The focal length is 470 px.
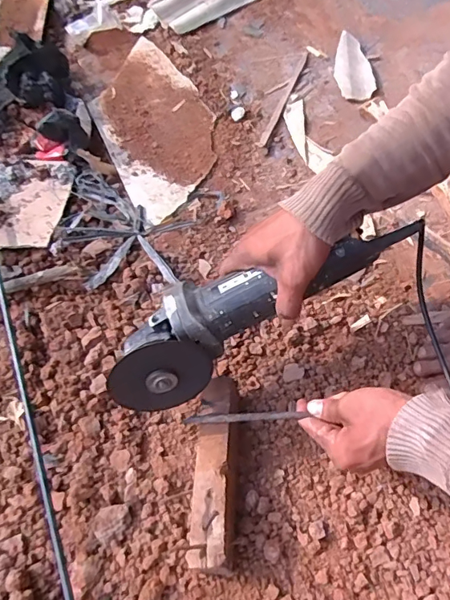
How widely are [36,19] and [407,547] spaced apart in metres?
1.065

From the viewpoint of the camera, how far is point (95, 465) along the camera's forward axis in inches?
21.33

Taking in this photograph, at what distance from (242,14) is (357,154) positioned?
2.140ft

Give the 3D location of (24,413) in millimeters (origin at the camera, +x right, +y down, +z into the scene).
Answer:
(-236, 135, 585)

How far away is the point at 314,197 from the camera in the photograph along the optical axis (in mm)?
415

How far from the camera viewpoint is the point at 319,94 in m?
0.778

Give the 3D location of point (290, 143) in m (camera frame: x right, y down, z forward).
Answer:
(0.105, -0.247, 0.737)

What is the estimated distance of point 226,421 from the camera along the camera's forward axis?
0.490 metres

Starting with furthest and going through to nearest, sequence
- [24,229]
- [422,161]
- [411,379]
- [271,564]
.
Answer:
1. [24,229]
2. [411,379]
3. [271,564]
4. [422,161]

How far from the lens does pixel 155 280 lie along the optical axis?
0.650 meters

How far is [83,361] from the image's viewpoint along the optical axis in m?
0.611

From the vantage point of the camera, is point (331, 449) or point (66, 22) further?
point (66, 22)

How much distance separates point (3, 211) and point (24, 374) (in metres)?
0.251

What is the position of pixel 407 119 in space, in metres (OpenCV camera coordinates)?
(0.159, -0.157, 0.396)

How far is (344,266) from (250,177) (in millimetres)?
322

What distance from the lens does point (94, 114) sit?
0.828 metres

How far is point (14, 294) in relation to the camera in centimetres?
66.1

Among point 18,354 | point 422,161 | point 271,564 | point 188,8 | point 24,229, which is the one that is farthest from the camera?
point 188,8

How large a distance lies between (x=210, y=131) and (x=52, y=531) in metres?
0.601

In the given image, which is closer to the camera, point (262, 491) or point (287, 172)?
point (262, 491)

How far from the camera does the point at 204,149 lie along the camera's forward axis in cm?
75.6

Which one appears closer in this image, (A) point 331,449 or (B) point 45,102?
(A) point 331,449

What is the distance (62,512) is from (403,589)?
1.184 ft
